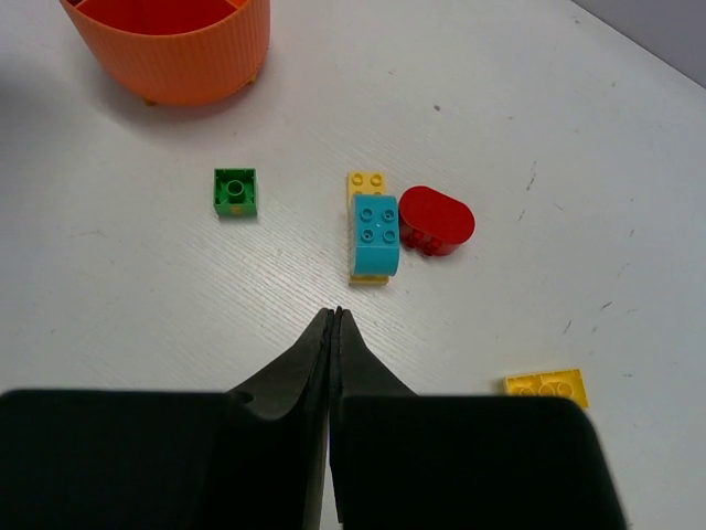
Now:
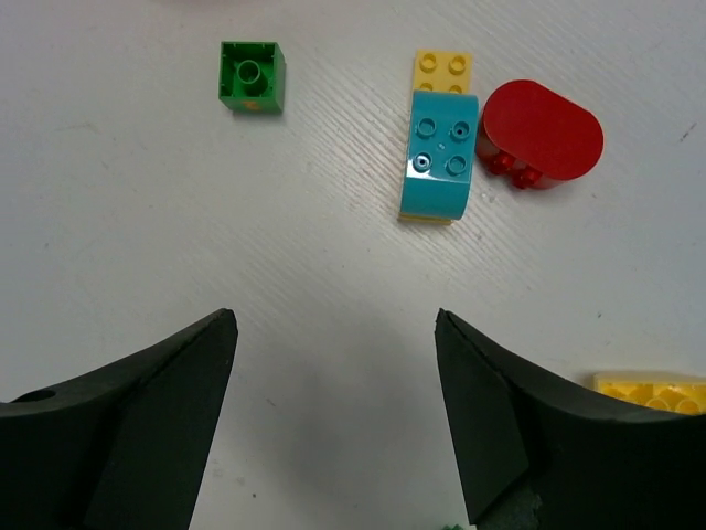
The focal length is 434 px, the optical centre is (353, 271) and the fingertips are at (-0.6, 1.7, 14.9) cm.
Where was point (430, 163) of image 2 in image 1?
[372, 236]
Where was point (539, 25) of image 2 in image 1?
[422, 156]
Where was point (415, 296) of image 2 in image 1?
[367, 338]
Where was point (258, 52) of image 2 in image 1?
[241, 175]
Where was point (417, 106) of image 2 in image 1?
[358, 202]
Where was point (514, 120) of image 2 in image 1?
[419, 210]
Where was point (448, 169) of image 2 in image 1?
[384, 239]
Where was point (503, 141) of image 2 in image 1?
[414, 223]
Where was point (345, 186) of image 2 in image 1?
[308, 263]
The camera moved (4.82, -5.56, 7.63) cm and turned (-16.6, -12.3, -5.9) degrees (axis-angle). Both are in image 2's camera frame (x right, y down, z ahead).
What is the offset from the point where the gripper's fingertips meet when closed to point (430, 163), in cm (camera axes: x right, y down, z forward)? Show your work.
Same point in image 1: (372, 236)
Lens distortion: small
Without the rotation = (372, 236) rotated by (16.6, 12.3, 5.9) degrees = (484, 106)
Parallax in y = 106 - 163 = -57 px
Pixels from centre = 106 - 271 = -165 px
Depth = (focal length × move down - pixels from centre × move ahead) / parallax = (434 × (-5.56) - (-165) × 7.63) / (-57) = (-2413.04 - (-1258.95)) / (-57) = -1154.09 / (-57) = 20.2 cm
Right of the camera = (x - centre x) × depth / focal length = (430 - 353) × 20.2 / 434 = 3.6 cm
Down from the camera = (y - centre y) × depth / focal length = (163 - 271) × 20.2 / 434 = -5.0 cm
From the fingertips = (right, down, depth) - fingertips = (3.6, -5.0, 20.2) - (-0.6, 1.7, 14.9) = (4.2, -6.7, 5.3) cm
Would the fingertips close on that exact spot? no
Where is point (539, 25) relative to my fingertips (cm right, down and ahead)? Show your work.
Same point in image 1: (422, 156)
Lens distortion: small, but the parallax is too slight for a reliable depth
Depth by eye ≈ 24.6 cm
Right of the camera ≈ 10.8 cm
Down from the camera ≈ -14.1 cm
From the fingertips = (right, down, depth) - fingertips = (10.8, -14.1, 24.6) - (-0.6, 1.7, 14.9) = (11.4, -15.8, 9.7) cm
Would the fingertips close on that exact spot? no
